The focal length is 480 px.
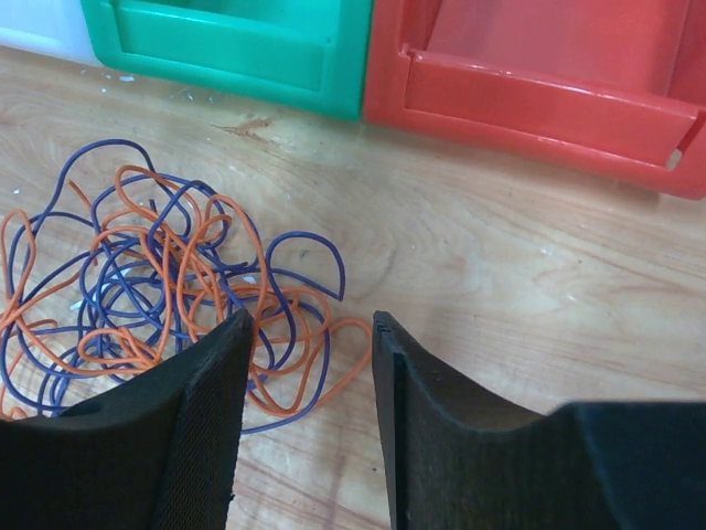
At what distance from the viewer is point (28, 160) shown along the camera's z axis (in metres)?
0.23

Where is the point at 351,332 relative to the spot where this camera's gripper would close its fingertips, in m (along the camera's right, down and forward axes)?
(0.012, 0.009, 0.043)

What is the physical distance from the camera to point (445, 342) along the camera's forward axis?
0.19 meters

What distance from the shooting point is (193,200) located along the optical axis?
210mm

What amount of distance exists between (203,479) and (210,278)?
0.11 metres

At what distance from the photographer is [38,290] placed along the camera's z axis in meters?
0.21

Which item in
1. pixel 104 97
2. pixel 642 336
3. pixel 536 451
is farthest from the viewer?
pixel 104 97

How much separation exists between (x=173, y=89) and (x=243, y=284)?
0.10m

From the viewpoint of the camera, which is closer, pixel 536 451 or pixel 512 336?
pixel 536 451

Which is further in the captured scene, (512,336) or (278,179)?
(278,179)

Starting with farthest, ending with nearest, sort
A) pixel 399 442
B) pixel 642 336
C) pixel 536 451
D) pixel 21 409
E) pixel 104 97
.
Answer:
pixel 104 97 > pixel 21 409 > pixel 642 336 > pixel 399 442 > pixel 536 451

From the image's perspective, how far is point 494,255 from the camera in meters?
0.19

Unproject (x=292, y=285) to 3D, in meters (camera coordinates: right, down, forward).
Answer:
(-0.025, 0.009, 0.198)

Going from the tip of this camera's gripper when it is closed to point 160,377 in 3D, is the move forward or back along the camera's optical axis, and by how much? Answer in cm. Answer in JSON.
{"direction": "back", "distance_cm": 5.9}

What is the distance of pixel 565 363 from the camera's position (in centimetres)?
17.9

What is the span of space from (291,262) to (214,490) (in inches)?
4.61

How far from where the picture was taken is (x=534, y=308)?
18.5cm

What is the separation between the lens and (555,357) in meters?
0.18

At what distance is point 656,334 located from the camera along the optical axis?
177 mm

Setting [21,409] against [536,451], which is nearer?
[536,451]

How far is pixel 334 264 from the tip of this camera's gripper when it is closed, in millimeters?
53

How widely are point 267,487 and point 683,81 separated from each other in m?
0.22

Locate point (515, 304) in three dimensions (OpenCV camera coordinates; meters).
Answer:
(0.063, 0.015, 0.186)

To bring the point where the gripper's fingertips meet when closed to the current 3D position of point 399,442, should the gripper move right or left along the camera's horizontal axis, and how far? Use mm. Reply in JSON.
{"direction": "right", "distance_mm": 21}

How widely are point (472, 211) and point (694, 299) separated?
0.281ft

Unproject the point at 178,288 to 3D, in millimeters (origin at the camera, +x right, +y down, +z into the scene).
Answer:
(-68, 9, 182)

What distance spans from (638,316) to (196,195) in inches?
7.35
